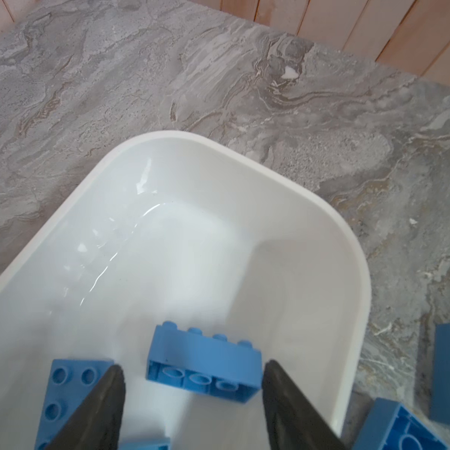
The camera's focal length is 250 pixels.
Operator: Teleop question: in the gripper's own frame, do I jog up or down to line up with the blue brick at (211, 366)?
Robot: down
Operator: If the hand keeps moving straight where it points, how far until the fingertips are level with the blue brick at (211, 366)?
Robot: roughly 3 centimeters
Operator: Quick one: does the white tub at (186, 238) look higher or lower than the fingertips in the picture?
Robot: higher
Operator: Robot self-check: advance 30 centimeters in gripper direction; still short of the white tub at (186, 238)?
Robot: no
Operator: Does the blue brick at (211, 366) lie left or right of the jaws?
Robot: right
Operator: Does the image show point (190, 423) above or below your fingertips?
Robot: below
